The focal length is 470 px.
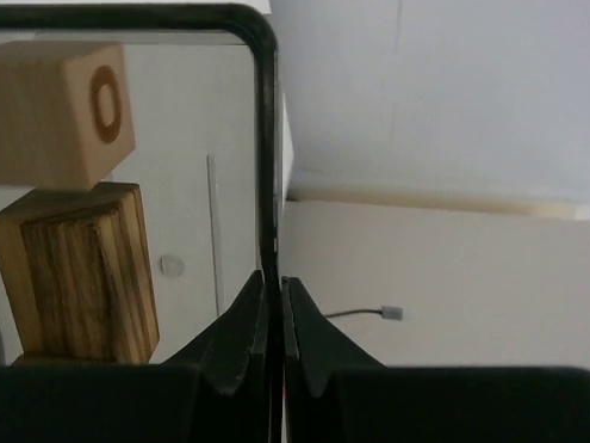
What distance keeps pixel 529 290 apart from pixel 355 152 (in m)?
0.366

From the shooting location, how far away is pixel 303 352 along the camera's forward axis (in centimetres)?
8.1

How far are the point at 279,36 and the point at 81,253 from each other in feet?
1.897

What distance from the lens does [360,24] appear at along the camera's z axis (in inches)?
23.49

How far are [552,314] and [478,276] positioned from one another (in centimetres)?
12.3

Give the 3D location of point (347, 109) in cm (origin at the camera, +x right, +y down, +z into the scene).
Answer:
(8.1, -17.5, 73.2)

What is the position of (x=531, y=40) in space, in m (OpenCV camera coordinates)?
(0.290, -0.223, 0.575)

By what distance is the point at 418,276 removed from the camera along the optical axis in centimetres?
81.7

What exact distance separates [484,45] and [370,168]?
304 millimetres

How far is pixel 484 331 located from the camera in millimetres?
758

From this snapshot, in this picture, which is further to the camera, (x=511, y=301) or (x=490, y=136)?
(x=511, y=301)

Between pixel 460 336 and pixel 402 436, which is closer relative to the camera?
pixel 402 436

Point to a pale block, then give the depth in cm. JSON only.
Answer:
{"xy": [41, 112], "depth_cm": 10.4}

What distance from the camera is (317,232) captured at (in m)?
0.885

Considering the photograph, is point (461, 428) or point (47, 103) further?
point (47, 103)

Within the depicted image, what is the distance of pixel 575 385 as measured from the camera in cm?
3.4

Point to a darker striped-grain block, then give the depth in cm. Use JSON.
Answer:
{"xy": [76, 274], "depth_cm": 12.3}

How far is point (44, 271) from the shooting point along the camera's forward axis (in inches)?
4.82

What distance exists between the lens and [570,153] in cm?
72.2
